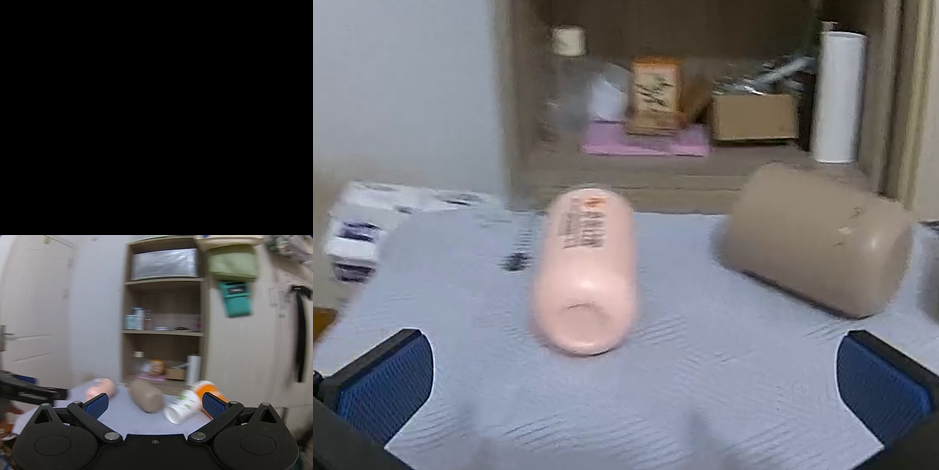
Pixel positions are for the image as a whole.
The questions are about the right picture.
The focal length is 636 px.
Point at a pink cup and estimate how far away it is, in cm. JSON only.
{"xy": [584, 269], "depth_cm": 33.4}
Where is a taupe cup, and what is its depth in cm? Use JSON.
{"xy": [820, 250], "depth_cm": 36.2}
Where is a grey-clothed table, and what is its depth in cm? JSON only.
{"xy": [689, 428], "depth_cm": 29.5}
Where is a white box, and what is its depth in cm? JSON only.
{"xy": [367, 225], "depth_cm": 94.4}
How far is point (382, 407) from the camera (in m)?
0.11
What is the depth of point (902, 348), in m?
0.35
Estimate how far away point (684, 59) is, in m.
1.01
